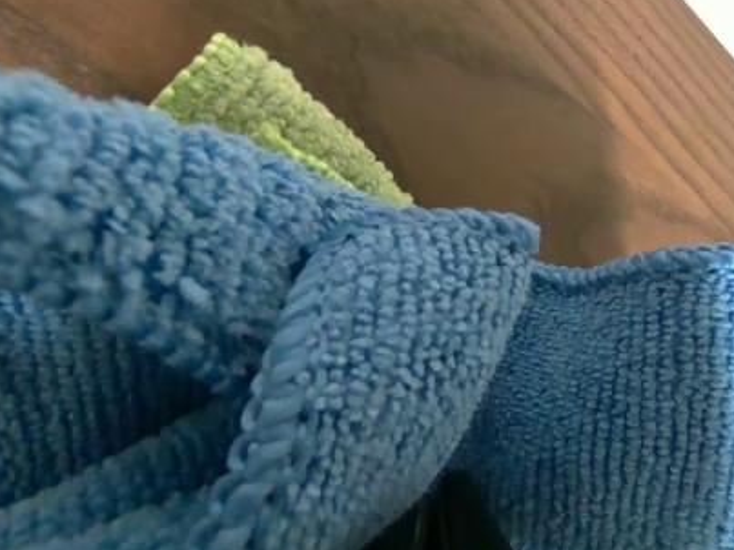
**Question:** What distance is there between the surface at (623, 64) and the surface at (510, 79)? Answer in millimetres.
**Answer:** Around 51 mm.

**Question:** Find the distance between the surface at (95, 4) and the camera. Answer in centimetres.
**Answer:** It's about 12.1 cm away.

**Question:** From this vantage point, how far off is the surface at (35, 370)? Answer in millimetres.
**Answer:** Roughly 91 mm.

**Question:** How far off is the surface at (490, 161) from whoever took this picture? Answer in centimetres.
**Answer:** I'd estimate 16.5 cm.

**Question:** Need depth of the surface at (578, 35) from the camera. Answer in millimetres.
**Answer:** I'd say 181 mm.

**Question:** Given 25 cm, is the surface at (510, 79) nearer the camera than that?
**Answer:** yes

